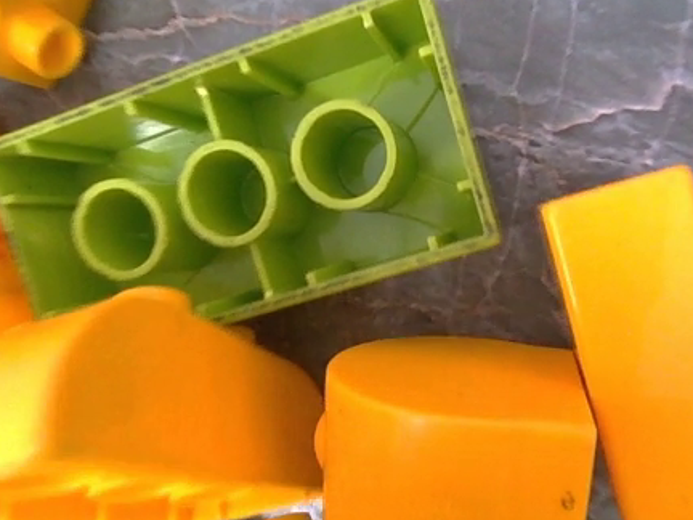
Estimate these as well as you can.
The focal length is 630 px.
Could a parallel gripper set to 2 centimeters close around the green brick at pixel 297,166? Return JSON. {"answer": false}
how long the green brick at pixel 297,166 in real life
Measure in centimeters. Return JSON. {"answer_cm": 6.2}
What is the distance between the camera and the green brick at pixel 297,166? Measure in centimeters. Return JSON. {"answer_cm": 8.1}
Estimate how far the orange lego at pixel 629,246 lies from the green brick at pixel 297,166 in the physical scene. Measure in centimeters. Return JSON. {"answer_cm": 4.3}
